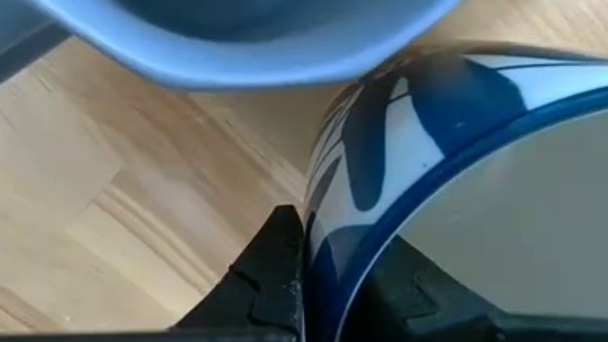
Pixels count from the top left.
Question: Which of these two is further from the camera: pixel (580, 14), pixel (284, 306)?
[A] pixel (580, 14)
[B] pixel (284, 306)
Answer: A

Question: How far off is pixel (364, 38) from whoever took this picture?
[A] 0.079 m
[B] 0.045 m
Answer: A

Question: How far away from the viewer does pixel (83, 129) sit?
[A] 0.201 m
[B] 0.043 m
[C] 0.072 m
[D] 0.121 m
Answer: A

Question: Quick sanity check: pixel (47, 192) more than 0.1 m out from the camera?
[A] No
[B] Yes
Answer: B

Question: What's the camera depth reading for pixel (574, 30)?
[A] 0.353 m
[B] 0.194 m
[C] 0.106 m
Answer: B

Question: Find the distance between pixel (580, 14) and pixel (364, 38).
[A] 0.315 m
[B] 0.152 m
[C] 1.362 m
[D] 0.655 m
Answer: B

